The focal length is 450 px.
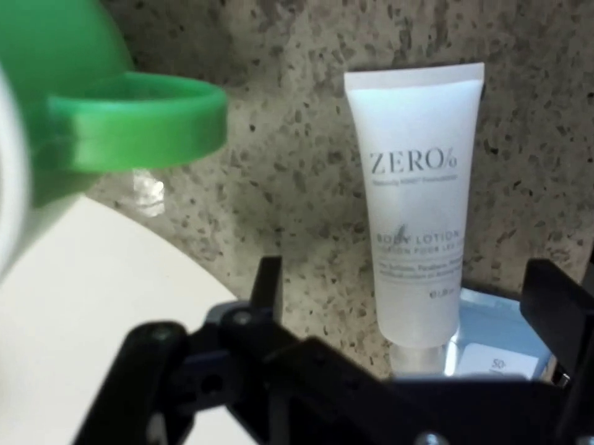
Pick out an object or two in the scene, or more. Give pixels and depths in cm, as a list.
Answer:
- white tube (421,186): 15.0 cm

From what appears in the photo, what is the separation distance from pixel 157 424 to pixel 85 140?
5.5 cm

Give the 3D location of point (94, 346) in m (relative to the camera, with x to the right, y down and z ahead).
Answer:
(-0.083, 0.051, 0.191)

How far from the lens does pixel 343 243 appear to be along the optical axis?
17.5 cm

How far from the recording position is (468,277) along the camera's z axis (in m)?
0.183

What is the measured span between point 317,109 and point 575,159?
0.099 meters

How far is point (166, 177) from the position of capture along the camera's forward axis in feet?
0.533

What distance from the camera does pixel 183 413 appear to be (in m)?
0.113

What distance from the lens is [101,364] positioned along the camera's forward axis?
19.4cm

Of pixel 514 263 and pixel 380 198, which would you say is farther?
pixel 514 263

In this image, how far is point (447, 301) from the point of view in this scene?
0.161 meters

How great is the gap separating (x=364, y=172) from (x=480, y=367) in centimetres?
9.9

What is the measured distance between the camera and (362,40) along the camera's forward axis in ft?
0.483

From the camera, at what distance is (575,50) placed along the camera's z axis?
0.495 ft

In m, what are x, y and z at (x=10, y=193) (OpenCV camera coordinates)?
(-0.047, -0.005, 0.077)

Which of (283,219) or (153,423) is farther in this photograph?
(283,219)

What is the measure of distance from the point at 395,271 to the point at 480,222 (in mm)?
43

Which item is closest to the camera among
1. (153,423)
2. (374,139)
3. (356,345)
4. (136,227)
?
(153,423)
